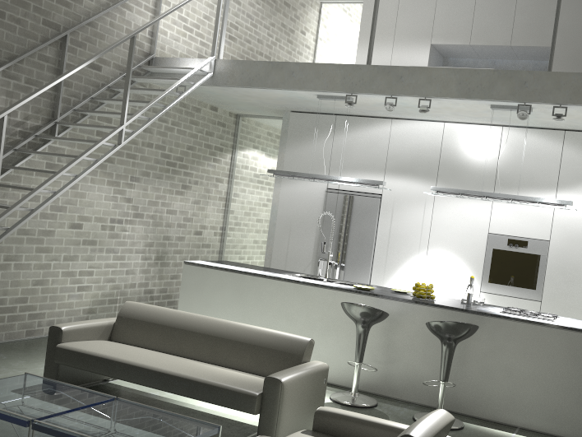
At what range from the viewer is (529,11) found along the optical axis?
10505 mm

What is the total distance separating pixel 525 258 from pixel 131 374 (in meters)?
4.91

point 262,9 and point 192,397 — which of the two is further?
point 262,9

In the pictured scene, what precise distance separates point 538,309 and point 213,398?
4.62 metres

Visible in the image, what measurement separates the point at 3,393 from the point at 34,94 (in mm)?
2597

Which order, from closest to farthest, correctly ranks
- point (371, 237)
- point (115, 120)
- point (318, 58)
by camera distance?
point (115, 120), point (371, 237), point (318, 58)

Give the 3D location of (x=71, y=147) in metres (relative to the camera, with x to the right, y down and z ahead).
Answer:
(-2.34, -0.75, 7.89)

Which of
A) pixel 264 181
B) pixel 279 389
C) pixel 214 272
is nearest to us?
pixel 279 389

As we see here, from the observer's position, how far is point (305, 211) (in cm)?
956

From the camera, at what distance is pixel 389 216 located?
9.05 m

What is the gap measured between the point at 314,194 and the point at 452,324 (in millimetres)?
3798

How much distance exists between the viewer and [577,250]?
807 cm

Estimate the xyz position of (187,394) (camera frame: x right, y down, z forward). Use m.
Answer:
(-0.73, 1.24, 5.15)

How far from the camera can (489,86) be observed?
7107 mm

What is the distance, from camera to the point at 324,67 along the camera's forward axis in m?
7.89

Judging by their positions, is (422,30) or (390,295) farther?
(422,30)

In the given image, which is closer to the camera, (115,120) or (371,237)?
(115,120)

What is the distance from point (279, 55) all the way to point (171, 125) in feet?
10.0

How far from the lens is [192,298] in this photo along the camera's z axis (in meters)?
8.01

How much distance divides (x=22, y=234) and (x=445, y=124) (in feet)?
16.2

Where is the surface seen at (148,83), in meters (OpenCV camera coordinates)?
(-1.72, -1.63, 8.92)

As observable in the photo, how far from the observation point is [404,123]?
9028 mm

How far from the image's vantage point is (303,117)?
31.6 feet
